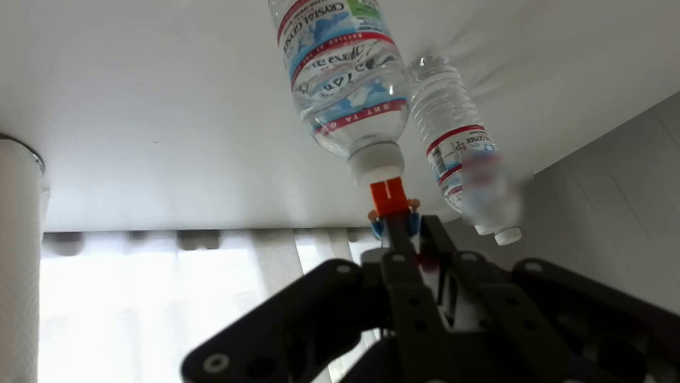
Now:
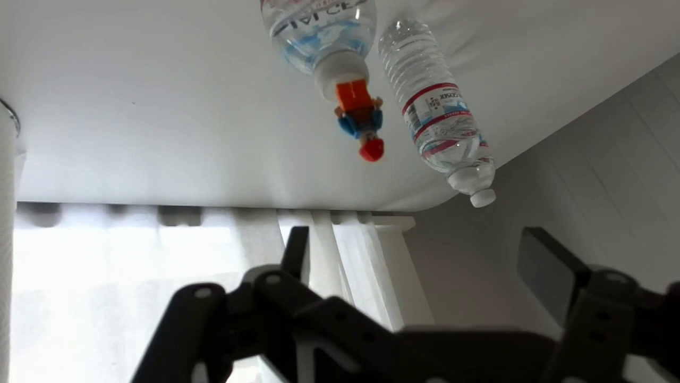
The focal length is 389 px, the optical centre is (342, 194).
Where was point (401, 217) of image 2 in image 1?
hidden
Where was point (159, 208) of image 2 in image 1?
[178, 233]
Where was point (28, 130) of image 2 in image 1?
[52, 170]
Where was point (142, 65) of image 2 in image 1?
[164, 109]
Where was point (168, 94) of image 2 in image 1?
[189, 133]
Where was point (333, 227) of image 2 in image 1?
[350, 245]
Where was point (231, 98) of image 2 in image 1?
[251, 133]
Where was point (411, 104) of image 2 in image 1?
[436, 146]
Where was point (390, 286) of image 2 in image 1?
hidden
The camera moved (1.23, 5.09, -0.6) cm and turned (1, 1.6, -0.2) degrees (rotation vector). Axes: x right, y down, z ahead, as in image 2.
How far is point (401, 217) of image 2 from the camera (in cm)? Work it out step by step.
Match in image 1: hidden, so can't triangulate
Depth by eye ≈ 100.3 cm
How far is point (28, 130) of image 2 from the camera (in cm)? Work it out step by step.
Match in image 1: (52, 170)
Lens distortion: small
With the camera's turn undone = (52, 170) rotated by (-1, -1.6, 0.2) degrees = (35, 175)
Shift in y = 175 - 130 = 45 px
Pixels from centre = 175 - 194 = -19 px
Depth = (focal length * move down - pixels from centre * move ahead) / shift = (389 * 5.09 - (-19) * (-0.6)) / 45 = (1980.01 - 11.4) / 45 = 1968.61 / 45 = 43.7 cm
